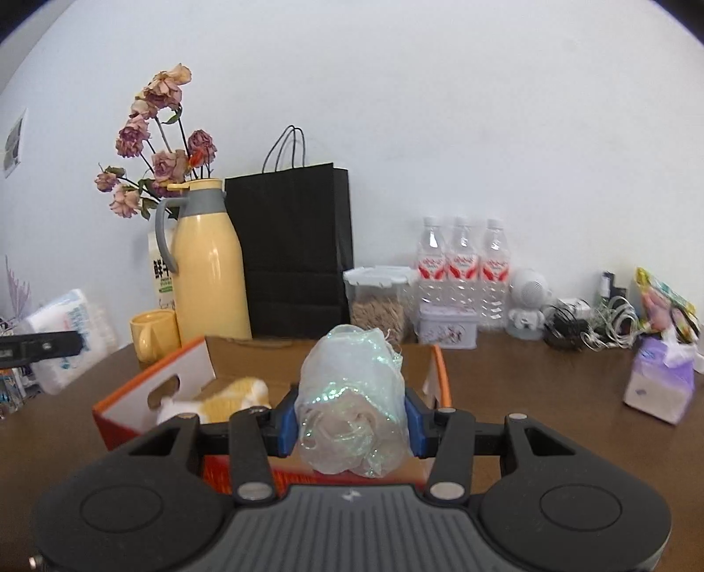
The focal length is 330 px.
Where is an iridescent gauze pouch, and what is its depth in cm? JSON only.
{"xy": [352, 401], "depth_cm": 11.1}
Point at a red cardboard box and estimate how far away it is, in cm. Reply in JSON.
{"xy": [132, 409], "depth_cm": 29.4}
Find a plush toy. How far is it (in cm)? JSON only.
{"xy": [220, 396], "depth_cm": 30.5}
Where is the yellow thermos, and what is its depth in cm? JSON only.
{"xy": [211, 273], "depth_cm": 51.5}
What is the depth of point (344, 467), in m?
0.115
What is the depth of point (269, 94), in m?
0.624
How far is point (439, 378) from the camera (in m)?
0.317
